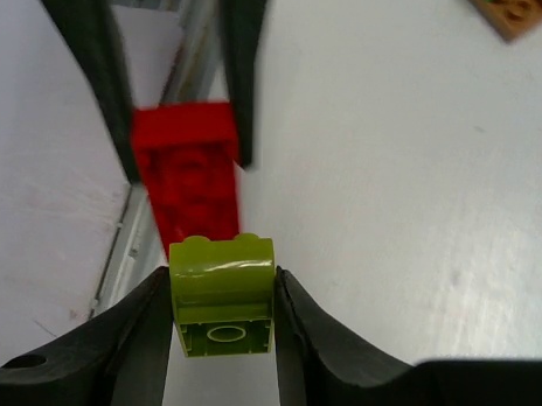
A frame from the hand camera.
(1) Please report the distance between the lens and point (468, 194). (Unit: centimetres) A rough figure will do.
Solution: 31cm
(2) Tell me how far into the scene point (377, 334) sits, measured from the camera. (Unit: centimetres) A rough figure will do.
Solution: 30cm
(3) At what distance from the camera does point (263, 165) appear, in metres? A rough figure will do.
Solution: 0.35m
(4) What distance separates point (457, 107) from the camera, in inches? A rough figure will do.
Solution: 13in
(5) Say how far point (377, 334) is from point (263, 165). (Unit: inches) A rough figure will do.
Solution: 6in
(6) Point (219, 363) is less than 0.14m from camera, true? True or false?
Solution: False
